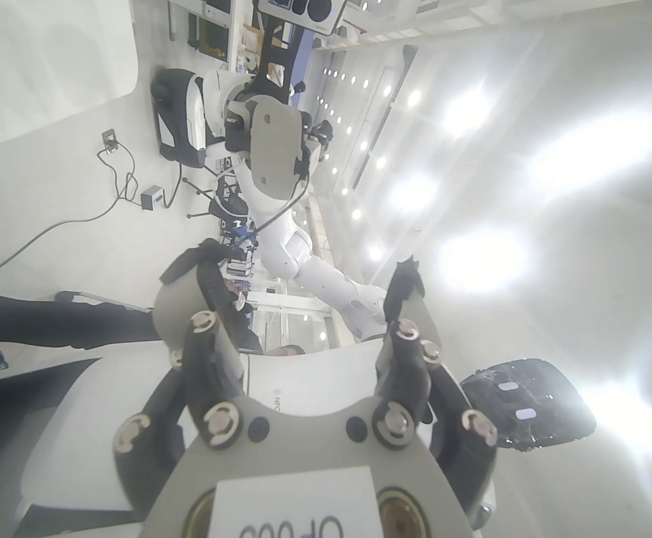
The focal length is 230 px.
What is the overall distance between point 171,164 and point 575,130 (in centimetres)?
518.6

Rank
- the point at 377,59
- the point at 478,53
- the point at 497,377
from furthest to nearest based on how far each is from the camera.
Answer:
the point at 377,59 > the point at 478,53 > the point at 497,377

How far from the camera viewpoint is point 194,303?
9.4 cm

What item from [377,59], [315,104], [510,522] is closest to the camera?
[510,522]

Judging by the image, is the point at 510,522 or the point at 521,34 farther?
the point at 521,34

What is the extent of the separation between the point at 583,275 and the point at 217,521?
461.6 cm

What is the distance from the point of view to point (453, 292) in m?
4.297

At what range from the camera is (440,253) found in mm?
4530

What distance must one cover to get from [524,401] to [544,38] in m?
5.708

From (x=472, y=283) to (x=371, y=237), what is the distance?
2.567m

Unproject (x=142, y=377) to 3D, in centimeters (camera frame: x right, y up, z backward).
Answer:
(-21.3, -13.8, -28.4)

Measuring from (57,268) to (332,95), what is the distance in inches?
310.52

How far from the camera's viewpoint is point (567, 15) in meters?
3.304

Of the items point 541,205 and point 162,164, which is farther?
point 541,205

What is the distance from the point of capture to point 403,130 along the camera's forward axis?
5266 millimetres

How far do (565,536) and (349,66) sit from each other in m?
10.015

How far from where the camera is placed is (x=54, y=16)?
239mm

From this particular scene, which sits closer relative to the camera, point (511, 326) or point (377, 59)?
point (511, 326)

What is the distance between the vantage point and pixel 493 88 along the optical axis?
392.6 cm

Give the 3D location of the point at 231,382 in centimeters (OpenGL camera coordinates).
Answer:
(-2.6, -3.6, -7.1)

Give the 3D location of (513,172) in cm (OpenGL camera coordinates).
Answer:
(321.8, 152.2, -365.2)

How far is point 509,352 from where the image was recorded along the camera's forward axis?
356.7 cm

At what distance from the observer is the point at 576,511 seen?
8.657 ft
